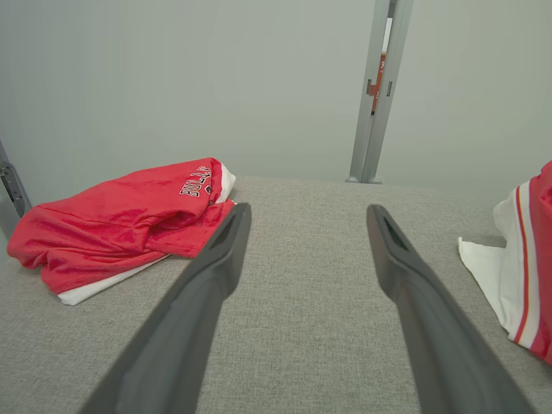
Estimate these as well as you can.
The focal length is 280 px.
How far does the spot at pixel <169, 195> sit from the spot at pixel <152, 34> (cm)? Reply in plain English.
=> The spot at pixel <152, 34> and the spot at pixel <169, 195> sit about 49.7 cm from each other.
Say which is more distant from the camera: the spot at pixel <127, 71> or the spot at pixel <169, 195>. Reply in plain English.
=> For the spot at pixel <127, 71> versus the spot at pixel <169, 195>, the deeper object is the spot at pixel <127, 71>.
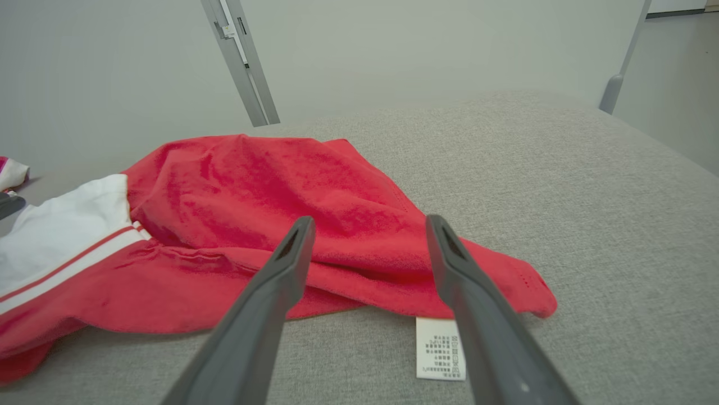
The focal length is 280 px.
How far does the spot at pixel <197, 280> sit from the spot at pixel <341, 196> (cm)? Reply in plain English.
=> The spot at pixel <341, 196> and the spot at pixel <197, 280> sit about 11.3 cm from each other.
Say which is more distant from the camera: the spot at pixel <405, 87> or the spot at pixel <341, 196>. Reply in plain English.
=> For the spot at pixel <405, 87> versus the spot at pixel <341, 196>, the deeper object is the spot at pixel <405, 87>.
